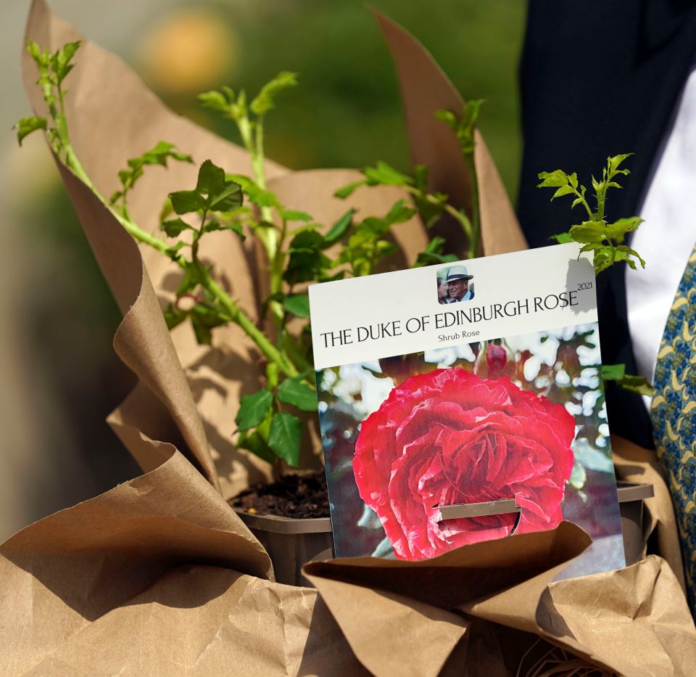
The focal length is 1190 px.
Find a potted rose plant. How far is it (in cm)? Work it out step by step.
Location: (282, 255)
Endpoints: (21, 138), (517, 360)
Apparent size = √((517 − 21)² + (360 − 138)²) = 543 px
Real size ≈ 28.9 cm
Depth = focal length × real size / apparent size = 1190 × 28.9 / 543 = 63.3 cm
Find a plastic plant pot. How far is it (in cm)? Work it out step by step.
Location: (291, 543)
Endpoints: (235, 511), (332, 558)
Apparent size = √((332 − 235)² + (558 − 511)²) = 108 px
Real size ≈ 4.8 cm
Depth = focal length × real size / apparent size = 1190 × 4.8 / 108 = 52.9 cm
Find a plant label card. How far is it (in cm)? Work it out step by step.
Location: (466, 406)
Endpoints: (347, 281), (614, 566)
Apparent size = √((614 − 347)² + (566 − 281)²) = 391 px
Real size ≈ 17.1 cm
Depth = focal length × real size / apparent size = 1190 × 17.1 / 391 = 52.0 cm
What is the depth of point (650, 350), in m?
0.590
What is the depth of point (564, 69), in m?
0.673
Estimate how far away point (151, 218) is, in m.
0.680
